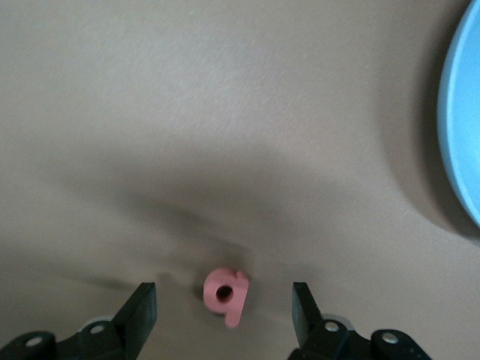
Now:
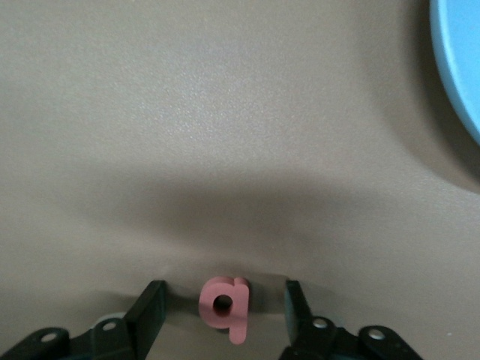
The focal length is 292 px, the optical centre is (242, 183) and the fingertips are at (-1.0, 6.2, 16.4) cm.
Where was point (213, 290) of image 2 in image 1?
[217, 281]
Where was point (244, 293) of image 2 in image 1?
[245, 285]
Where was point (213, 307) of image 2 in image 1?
[216, 294]
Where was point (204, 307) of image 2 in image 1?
[208, 293]
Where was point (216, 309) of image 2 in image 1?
[218, 296]
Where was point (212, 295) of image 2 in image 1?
[216, 285]
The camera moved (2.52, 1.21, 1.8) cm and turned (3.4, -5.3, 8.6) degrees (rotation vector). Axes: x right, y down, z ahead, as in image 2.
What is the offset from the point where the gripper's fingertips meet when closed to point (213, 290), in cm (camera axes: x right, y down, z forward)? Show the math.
Match in image 1: (217, 281)
Lens distortion: small
Without the rotation = (217, 281) rotated by (-3.4, 5.3, -8.6) degrees = (260, 301)
Parallax in x = 260 - 213 = 47 px
Pixels from centre = 260 - 242 = 18 px
Depth = (focal length * move right - pixels from centre * move ahead) / parallax = (292 * 2.52 - 18 * 1.8) / 47 = (735.84 - 32.4) / 47 = 703.44 / 47 = 15.0 cm
Right of the camera = (x - centre x) * depth / focal length = (213 - 242) * 15.0 / 292 = -1.5 cm
Down from the camera = (y - centre y) * depth / focal length = (290 - 183) * 15.0 / 292 = 5.5 cm
Offset = (right, down, depth) - fingertips = (-1.5, 5.5, 15.0) - (-1.0, 6.2, 16.4) = (-0.5, -0.7, -1.4) cm
Between the fingers? yes
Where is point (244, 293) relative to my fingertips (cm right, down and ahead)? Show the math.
Match in image 1: (245, 285)
Lens distortion: small
Without the rotation = (245, 285) rotated by (-3.4, 5.3, -8.6) degrees = (289, 302)
Parallax in x = 289 - 244 = 45 px
Pixels from centre = 289 - 242 = 47 px
Depth = (focal length * move right - pixels from centre * move ahead) / parallax = (292 * 2.52 - 47 * 1.8) / 45 = (735.84 - 84.6) / 45 = 651.24 / 45 = 14.5 cm
Right of the camera = (x - centre x) * depth / focal length = (244 - 242) * 14.5 / 292 = 0.1 cm
Down from the camera = (y - centre y) * depth / focal length = (293 - 183) * 14.5 / 292 = 5.5 cm
Offset = (right, down, depth) - fingertips = (0.1, 5.5, 14.5) - (-1.0, 6.2, 16.4) = (1.1, -0.7, -1.9) cm
Between the fingers? yes
